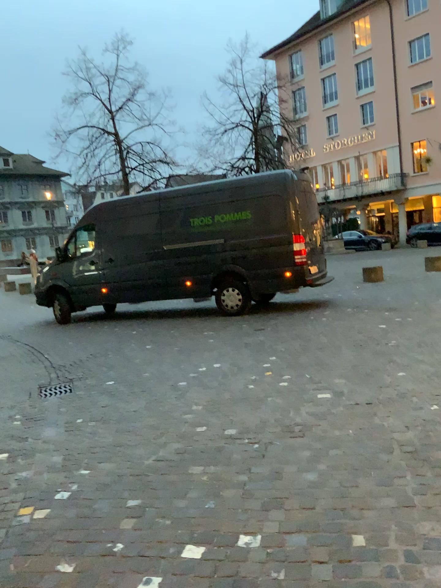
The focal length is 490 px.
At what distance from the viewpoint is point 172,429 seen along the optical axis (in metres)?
3.85

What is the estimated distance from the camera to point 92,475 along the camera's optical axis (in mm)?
3166

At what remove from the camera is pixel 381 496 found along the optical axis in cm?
250

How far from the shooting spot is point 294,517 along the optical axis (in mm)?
2416

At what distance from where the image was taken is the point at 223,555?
2170 mm

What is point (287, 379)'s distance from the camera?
16.0ft

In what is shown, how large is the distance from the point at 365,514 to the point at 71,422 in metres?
2.81

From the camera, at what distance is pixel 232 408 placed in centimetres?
418

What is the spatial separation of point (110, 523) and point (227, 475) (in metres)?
0.74

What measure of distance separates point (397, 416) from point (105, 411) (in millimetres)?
2578

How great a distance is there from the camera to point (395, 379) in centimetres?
440

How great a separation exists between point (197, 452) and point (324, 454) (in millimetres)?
857

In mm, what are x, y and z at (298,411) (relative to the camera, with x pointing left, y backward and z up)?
(-637, -3922, -995)

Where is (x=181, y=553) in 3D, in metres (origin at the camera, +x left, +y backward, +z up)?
(0.17, -2.22, -1.21)

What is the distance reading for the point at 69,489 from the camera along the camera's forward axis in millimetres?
3004

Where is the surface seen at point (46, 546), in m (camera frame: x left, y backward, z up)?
(0.86, -2.40, -1.28)
